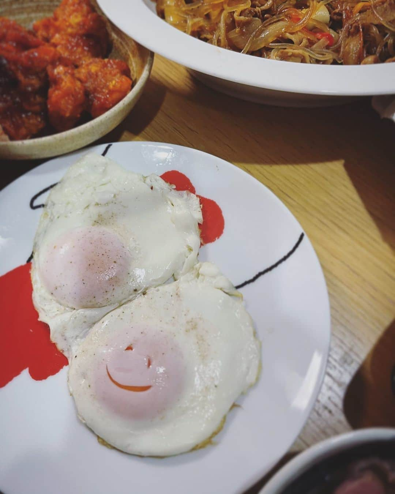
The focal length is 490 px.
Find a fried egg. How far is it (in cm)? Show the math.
Location: (108, 244)
Opposite edges: (40, 318), (166, 183)
Apparent size = sqrt((166 - 40)**2 + (318 - 183)**2) = 185 px
Real size ~ 9.7 cm
Depth = focal length * real size / apparent size = 490 * 9.7 / 185 = 25.7 cm
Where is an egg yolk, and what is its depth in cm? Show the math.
Location: (139, 374)
Opposite edges: (102, 404), (176, 343)
Apparent size = sqrt((176 - 102)**2 + (404 - 343)**2) = 96 px
Real size ~ 4.5 cm
Depth = focal length * real size / apparent size = 490 * 4.5 / 96 = 23.0 cm
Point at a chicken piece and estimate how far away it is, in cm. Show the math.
Location: (64, 97)
Opposite edges: (63, 66), (66, 130)
Apparent size = sqrt((66 - 63)**2 + (130 - 66)**2) = 64 px
Real size ~ 4.0 cm
Depth = focal length * real size / apparent size = 490 * 4.0 / 64 = 30.6 cm
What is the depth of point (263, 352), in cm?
23.1
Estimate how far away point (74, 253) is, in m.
0.254
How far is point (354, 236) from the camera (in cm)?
27.0
